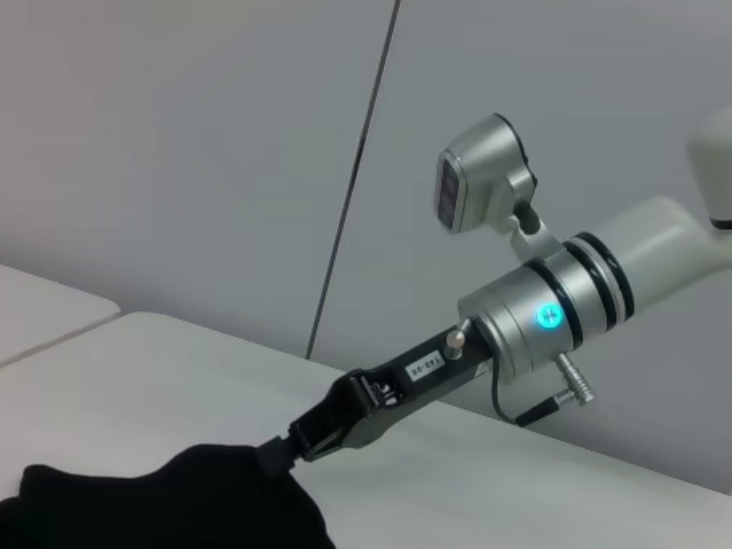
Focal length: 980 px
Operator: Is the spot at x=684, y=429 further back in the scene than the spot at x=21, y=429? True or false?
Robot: True.
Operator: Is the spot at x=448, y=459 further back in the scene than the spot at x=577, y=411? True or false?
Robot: False.
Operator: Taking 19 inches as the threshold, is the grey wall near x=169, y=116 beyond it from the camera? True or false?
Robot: True.
